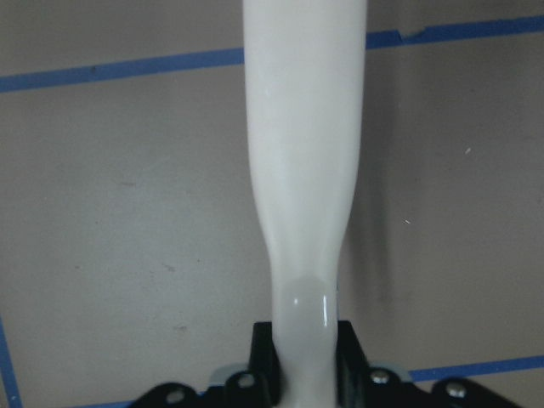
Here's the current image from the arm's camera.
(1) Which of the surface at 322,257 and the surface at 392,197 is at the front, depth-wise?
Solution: The surface at 322,257.
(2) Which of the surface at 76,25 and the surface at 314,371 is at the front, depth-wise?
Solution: The surface at 314,371.
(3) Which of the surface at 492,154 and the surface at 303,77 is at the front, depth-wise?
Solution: The surface at 303,77.
